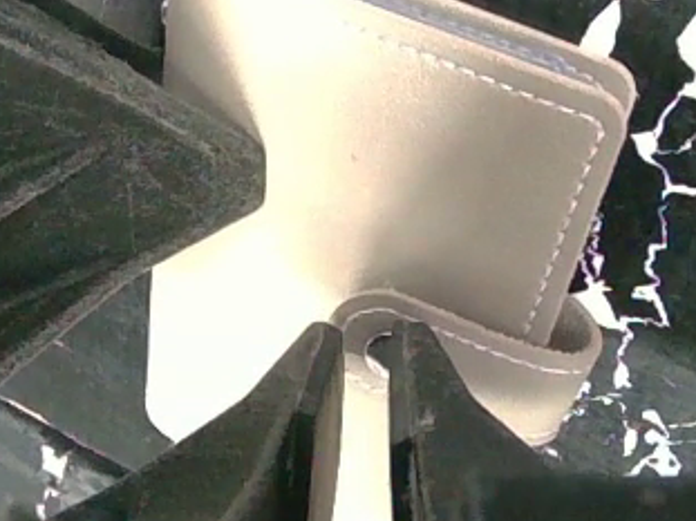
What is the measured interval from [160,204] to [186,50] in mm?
27

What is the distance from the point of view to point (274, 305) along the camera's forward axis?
0.569 ft

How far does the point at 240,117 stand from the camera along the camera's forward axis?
0.518 feet

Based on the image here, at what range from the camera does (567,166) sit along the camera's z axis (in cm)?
13.4

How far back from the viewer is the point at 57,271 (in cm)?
14.2

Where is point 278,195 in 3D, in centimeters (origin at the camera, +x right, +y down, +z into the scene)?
(-1.1, -1.1, 16.1)

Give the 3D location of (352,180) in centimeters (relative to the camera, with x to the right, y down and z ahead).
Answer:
(0.1, -1.3, 15.3)

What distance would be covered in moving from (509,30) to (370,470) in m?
0.09

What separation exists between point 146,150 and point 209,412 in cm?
7.2

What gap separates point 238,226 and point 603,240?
6.2cm

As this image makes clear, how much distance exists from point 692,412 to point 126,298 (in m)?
0.12

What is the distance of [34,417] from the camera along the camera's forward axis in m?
0.27

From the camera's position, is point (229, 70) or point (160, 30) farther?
point (160, 30)

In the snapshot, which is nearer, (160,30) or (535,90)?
(535,90)

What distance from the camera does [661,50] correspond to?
0.449ft

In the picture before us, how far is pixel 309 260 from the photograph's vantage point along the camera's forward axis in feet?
0.54

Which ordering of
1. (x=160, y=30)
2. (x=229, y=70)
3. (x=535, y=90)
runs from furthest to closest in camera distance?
(x=160, y=30), (x=229, y=70), (x=535, y=90)

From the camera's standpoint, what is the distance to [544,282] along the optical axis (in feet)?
0.47

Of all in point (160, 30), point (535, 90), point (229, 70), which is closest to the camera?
point (535, 90)

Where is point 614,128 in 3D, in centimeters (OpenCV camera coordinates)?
(3.6, -1.8, 13.0)

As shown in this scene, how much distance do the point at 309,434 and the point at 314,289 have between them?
0.05 meters

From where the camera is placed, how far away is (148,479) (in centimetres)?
8.8
